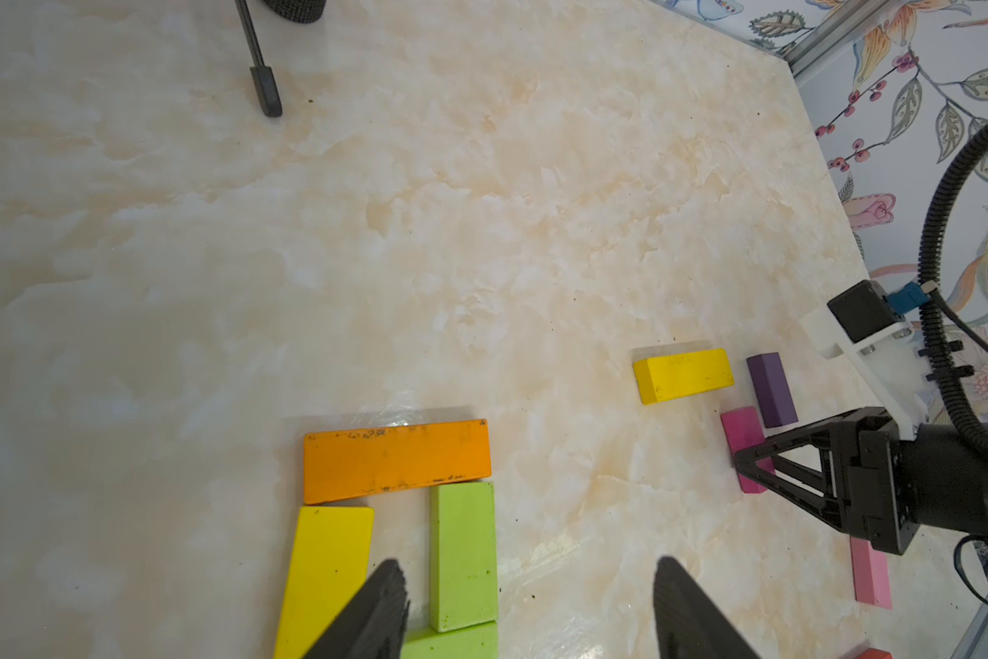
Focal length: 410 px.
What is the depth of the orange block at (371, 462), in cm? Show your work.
True span ≈ 8.6 cm
Edge pixels: (303, 469), (490, 452)
Apparent span = √((490 − 303)² + (469 − 452)²) = 188 px
Depth = focal length × true span / apparent span = 410 × 8.6 / 188 = 18.8 cm
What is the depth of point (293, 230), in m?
0.212
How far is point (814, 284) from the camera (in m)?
0.475
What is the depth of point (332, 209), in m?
0.224
